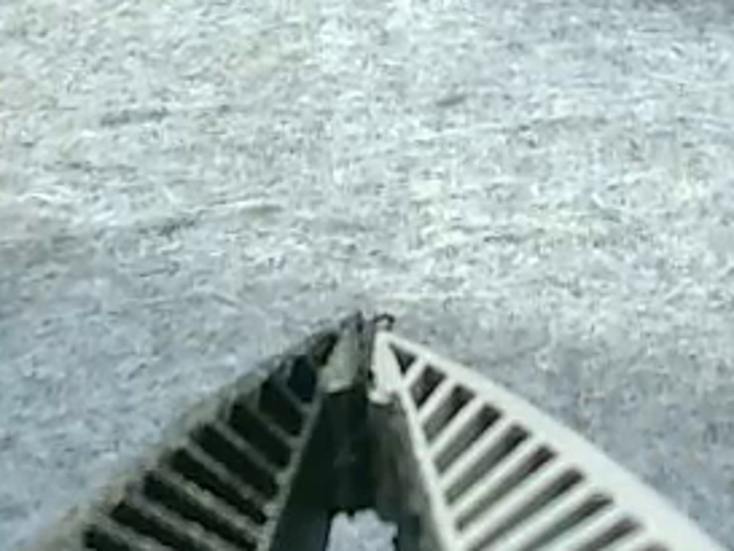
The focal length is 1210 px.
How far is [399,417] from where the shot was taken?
0.388 feet

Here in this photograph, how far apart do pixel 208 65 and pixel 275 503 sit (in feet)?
0.490

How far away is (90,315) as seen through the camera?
21.2cm

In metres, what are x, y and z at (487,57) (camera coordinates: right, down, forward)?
(0.024, -0.044, 0.242)

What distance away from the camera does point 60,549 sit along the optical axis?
96 millimetres

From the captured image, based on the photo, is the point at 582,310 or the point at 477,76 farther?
the point at 477,76

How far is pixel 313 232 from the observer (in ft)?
0.724

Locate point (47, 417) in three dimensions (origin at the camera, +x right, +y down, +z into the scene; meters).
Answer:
(-0.051, 0.023, 0.203)

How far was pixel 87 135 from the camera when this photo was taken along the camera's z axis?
9.14 inches

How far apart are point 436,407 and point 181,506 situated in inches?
1.06

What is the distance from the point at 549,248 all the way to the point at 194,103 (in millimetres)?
74

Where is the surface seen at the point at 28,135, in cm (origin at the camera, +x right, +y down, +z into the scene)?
(-6.4, -2.7, 23.2)

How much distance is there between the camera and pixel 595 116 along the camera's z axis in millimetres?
235

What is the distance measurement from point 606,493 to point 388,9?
0.166 meters

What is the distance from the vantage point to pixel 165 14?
248 mm

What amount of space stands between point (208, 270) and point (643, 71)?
9.6 centimetres

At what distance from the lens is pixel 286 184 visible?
226 millimetres

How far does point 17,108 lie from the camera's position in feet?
0.771
